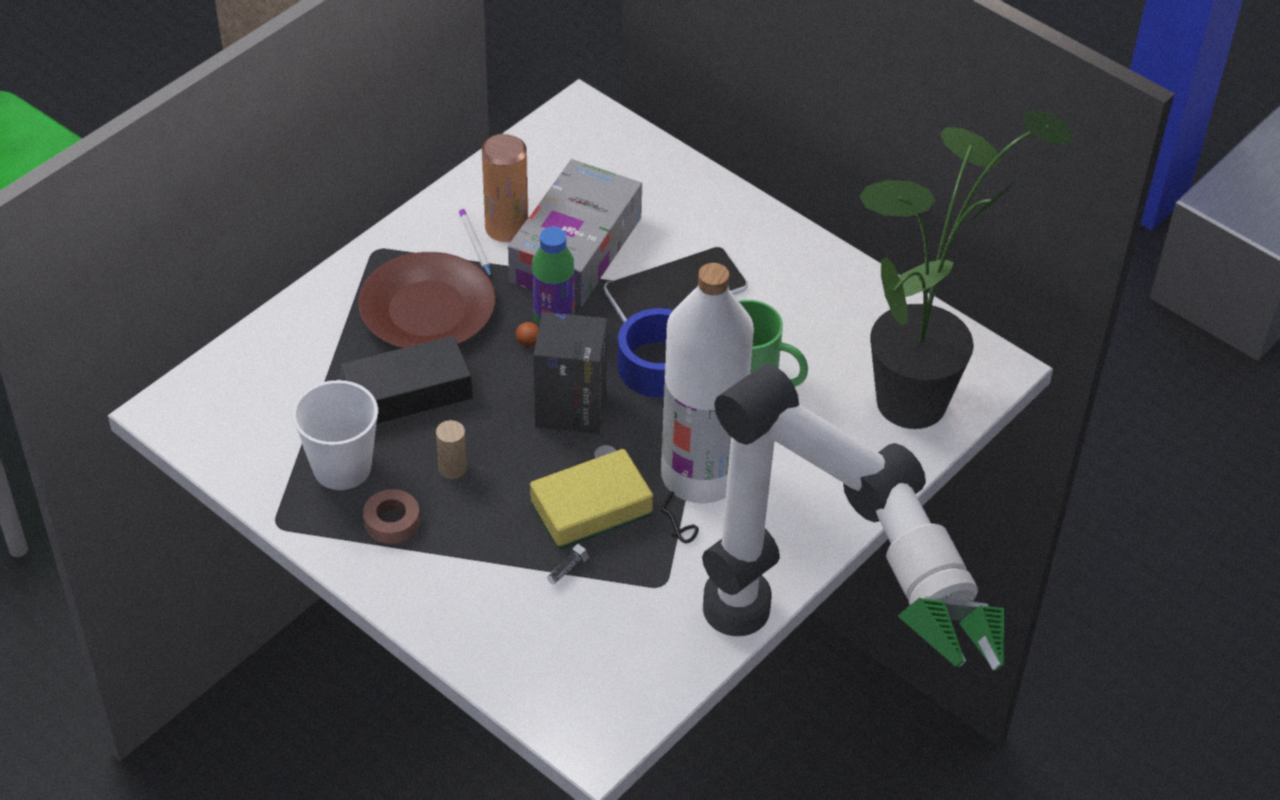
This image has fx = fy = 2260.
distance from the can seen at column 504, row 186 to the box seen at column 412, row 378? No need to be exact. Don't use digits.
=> twenty-seven centimetres
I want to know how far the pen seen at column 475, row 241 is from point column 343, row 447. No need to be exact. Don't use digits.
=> forty-one centimetres
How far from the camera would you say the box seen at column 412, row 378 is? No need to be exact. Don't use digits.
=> two hundred fifty-one centimetres
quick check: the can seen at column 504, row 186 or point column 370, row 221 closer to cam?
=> the can seen at column 504, row 186
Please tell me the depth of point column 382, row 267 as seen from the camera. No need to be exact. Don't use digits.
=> two hundred sixty-five centimetres
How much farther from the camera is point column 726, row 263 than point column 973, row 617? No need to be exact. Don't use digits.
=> fifty-nine centimetres
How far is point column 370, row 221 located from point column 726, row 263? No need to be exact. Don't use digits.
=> fifty-nine centimetres
